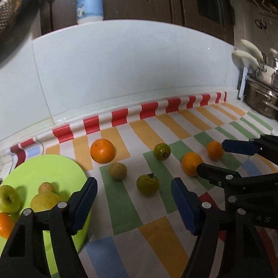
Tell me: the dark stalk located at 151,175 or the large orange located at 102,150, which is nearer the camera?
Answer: It's the dark stalk.
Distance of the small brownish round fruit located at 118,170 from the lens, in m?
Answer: The small brownish round fruit located at 118,170 sits about 0.177 metres away.
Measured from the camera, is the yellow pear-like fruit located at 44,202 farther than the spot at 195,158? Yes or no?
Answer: No.
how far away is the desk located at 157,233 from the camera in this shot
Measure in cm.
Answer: Somewhere near 12.1 centimetres.
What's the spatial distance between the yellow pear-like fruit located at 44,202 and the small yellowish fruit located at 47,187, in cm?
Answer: Straight line: 4.6 centimetres.
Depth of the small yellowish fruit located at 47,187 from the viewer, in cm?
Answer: The depth is 14.2 centimetres.
